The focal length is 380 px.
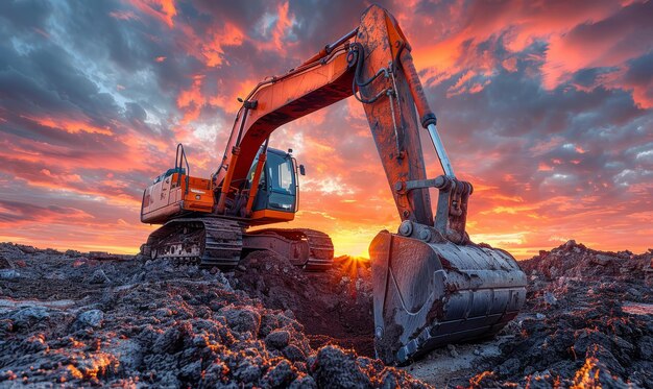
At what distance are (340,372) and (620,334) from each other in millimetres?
2726

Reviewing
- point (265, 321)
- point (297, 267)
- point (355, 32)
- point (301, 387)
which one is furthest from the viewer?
point (297, 267)

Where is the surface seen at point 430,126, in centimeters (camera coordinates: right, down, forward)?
(128, -83, 463)

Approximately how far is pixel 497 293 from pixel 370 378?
92.9 inches

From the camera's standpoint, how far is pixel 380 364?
2568 mm

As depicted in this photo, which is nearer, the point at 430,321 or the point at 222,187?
the point at 430,321

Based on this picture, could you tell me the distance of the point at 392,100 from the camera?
15.9 ft

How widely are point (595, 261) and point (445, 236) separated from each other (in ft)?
30.0

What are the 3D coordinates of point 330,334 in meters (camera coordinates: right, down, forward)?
(0.06, 2.17, 5.84)

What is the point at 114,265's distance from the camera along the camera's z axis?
930 centimetres

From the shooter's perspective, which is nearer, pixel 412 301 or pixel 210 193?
pixel 412 301

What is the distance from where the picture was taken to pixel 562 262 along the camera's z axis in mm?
11414

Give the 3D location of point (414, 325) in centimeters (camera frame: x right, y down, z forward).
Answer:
(84, 125, 359)

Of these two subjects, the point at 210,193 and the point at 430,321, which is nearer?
the point at 430,321

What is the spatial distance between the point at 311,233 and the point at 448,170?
532 cm

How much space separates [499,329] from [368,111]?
10.4 feet

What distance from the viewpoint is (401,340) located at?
12.1ft

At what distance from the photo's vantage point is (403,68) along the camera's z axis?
4996 millimetres

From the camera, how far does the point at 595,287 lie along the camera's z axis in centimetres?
784

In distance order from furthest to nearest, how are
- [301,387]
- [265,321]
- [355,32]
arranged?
[355,32] → [265,321] → [301,387]

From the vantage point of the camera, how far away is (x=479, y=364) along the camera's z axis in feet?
11.5

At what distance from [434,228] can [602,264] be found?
9.24 m

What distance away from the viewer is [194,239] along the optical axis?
8.57 m
